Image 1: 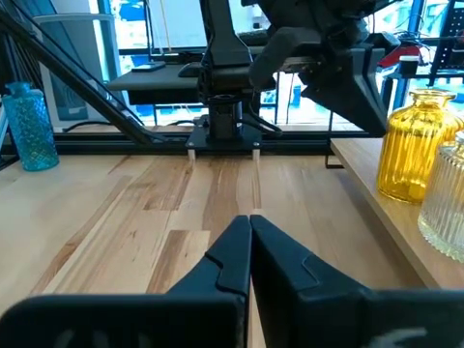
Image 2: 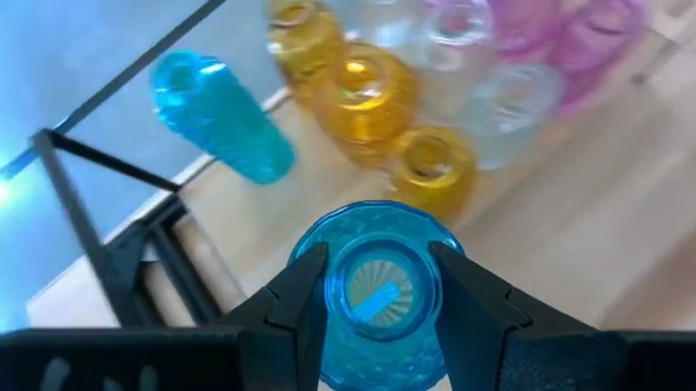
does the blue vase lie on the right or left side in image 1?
left
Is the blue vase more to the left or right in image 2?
left
